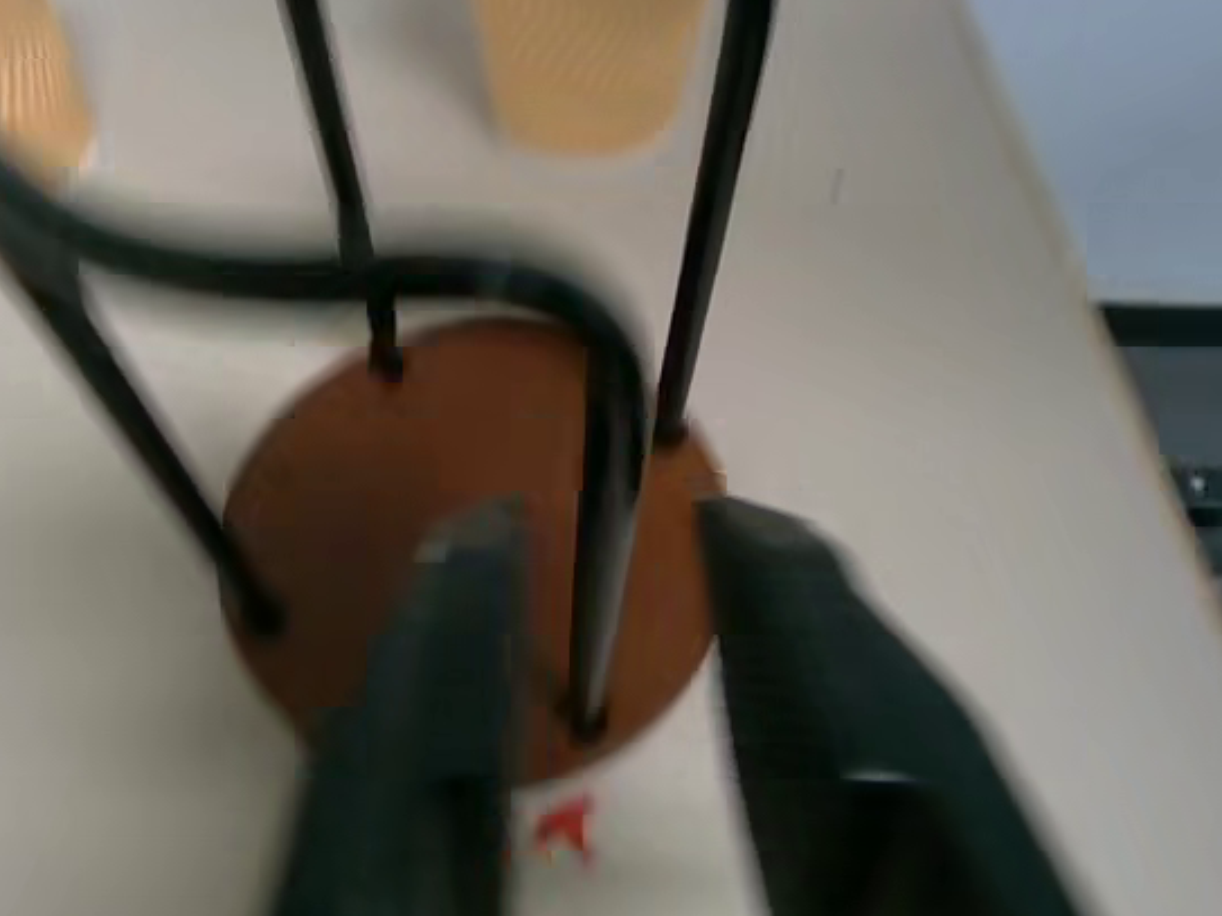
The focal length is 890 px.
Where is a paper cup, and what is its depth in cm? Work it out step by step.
Location: (588, 21)
Opposite edges: (480, 34), (696, 34)
Apparent size = 696 - 480 = 216 px
True size: about 5.7 cm
Depth = focal length * true size / apparent size = 890 * 5.7 / 216 = 23.5 cm
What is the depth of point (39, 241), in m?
0.072
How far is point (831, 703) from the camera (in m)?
0.065
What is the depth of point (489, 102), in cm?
27.2
